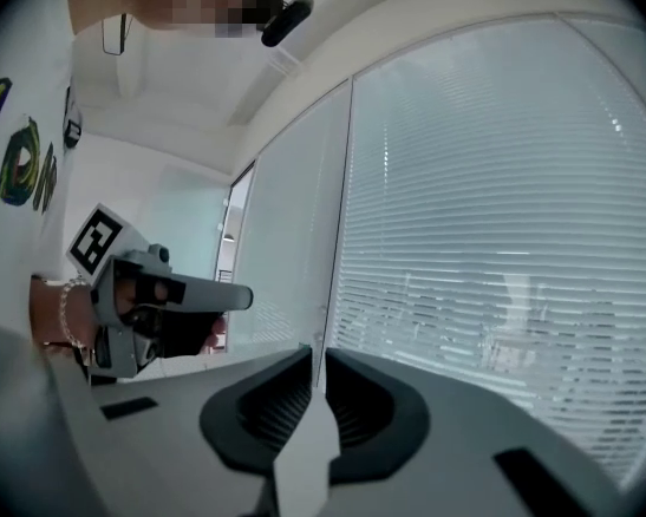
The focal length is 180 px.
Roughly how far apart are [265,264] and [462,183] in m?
1.02

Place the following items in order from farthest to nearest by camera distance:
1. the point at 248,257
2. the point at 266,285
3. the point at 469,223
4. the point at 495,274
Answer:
the point at 248,257
the point at 266,285
the point at 469,223
the point at 495,274

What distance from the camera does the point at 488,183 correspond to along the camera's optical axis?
0.33 metres

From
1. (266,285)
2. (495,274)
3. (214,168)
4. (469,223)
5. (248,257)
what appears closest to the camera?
(495,274)

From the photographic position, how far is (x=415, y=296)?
437mm

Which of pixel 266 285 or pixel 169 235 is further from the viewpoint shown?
pixel 169 235

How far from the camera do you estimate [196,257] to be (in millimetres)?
1992

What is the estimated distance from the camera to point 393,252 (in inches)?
19.80

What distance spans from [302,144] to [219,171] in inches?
70.88

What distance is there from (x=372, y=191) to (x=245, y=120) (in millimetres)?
2901

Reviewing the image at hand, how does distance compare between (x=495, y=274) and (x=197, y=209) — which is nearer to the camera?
(x=495, y=274)

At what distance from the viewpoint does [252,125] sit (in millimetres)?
2105

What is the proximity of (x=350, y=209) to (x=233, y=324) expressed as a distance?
1.33 m

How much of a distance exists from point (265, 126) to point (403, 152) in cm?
176.7

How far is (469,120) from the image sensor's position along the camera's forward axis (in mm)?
361

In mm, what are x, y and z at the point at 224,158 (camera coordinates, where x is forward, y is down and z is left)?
(2235, -1444, 1425)

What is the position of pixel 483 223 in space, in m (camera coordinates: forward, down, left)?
(0.335, -0.086, -0.385)

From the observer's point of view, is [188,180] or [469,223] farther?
[188,180]

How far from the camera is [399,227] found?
1.644 ft

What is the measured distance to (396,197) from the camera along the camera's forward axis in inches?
20.54

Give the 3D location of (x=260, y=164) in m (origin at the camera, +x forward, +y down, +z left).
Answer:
(1.453, -0.836, 0.561)

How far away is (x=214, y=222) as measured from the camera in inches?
82.94

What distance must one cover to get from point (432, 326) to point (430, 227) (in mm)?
262
